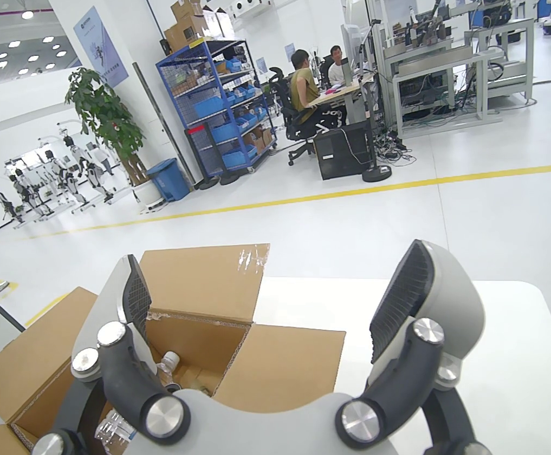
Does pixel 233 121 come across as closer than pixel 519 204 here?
No

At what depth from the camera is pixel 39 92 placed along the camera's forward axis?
5207mm

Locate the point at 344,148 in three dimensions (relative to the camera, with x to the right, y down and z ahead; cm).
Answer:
(64.9, -72.8, 252.6)

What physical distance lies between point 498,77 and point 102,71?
4745mm

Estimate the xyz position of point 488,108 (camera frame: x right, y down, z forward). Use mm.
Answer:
(2290, -1267, 2763)

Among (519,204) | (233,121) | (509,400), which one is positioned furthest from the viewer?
(233,121)

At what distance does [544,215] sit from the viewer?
1341 millimetres

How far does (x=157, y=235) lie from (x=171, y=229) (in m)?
0.156

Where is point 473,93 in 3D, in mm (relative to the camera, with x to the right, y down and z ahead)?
(2306, -1544, 2993)

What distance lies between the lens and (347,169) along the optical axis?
2599 millimetres

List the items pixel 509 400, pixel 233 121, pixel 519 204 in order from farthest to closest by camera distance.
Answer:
1. pixel 233 121
2. pixel 519 204
3. pixel 509 400

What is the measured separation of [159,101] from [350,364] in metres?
3.841

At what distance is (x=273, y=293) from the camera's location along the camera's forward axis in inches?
23.73

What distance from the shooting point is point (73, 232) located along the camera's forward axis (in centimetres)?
382.7

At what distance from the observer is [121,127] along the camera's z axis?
326.6cm

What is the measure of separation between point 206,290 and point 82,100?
376.7 centimetres

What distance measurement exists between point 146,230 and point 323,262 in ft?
7.659

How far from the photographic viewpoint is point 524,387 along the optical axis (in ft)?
1.033

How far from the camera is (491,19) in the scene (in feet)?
8.524

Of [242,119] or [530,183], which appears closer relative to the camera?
[530,183]

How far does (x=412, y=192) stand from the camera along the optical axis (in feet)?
6.307

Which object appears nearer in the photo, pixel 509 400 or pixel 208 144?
pixel 509 400

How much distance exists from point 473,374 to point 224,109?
3.607 m
